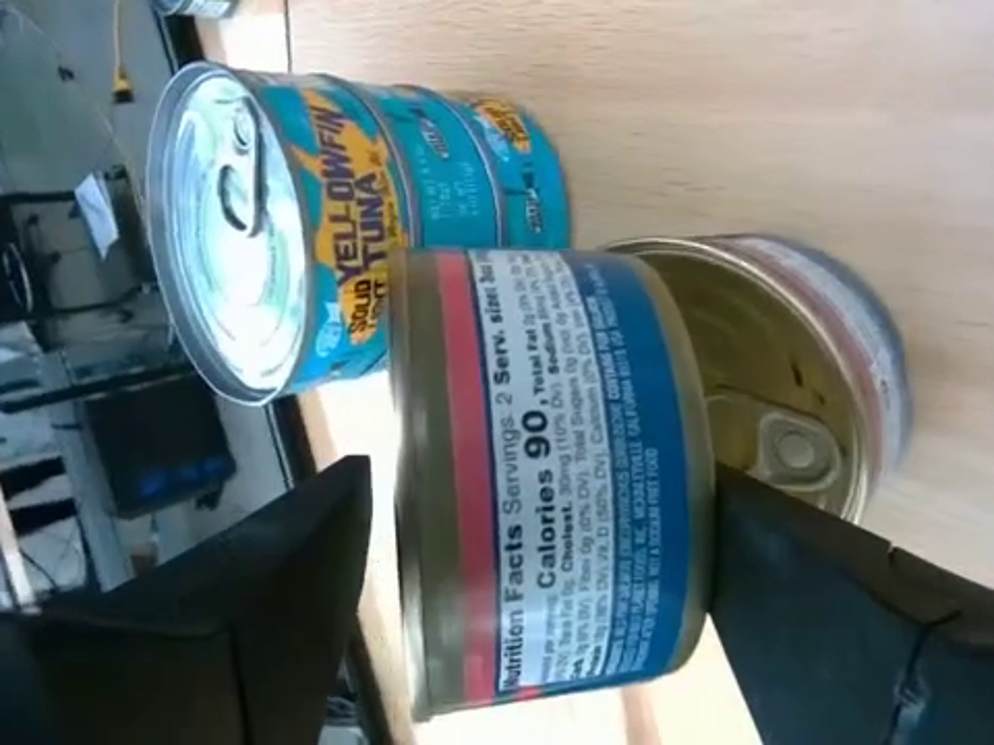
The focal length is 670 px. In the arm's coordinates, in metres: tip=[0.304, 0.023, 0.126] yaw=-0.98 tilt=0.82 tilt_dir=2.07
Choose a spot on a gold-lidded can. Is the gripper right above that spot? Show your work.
Gold-lidded can: pixel (792, 414)
Spot straight below the gripper: (528, 495)
Offset right in the image ~ 0.020 m
Offset up in the image ~ 0.007 m
Image right, in the arm's axes = (cos(yaw), sin(yaw)) = (cos(-0.98), sin(-0.98)) = (0.557, -0.830)
Image up, in the arm's axes = (-sin(yaw), cos(yaw)) = (0.830, 0.557)
Move = offset right * image right + offset up * image up = 0.020 * (0.557, -0.830) + 0.007 * (0.830, 0.557) = (0.017, -0.013) m
New position = tip + move = (0.304, 0.023) + (0.017, -0.013) = (0.321, 0.010) m
Distance to move = sqrt(0.017**2 + (-0.013)**2) = 0.021 m
Lined up (within 0.02 m)? 0.021 >= 0.02, so no
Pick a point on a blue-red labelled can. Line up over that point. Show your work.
Blue-red labelled can: pixel (545, 477)
Spot straight below the gripper: (528, 495)
Offset right in the image ~ 0.014 m
Offset up in the image ~ 0.012 m
Image right, in the arm's axes = (cos(yaw), sin(yaw)) = (cos(-0.98), sin(-0.98)) = (0.557, -0.830)
Image up, in the arm's axes = (-sin(yaw), cos(yaw)) = (0.830, 0.557)
Move = offset right * image right + offset up * image up = 0.014 * (0.557, -0.830) + 0.012 * (0.830, 0.557) = (0.018, -0.005) m
New position = tip + move = (0.304, 0.023) + (0.018, -0.005) = (0.322, 0.018) m
Distance to move = sqrt(0.018**2 + (-0.005)**2) = 0.019 m
Lined up before the move (within 0.02 m)? 0.019 < 0.02, so yes
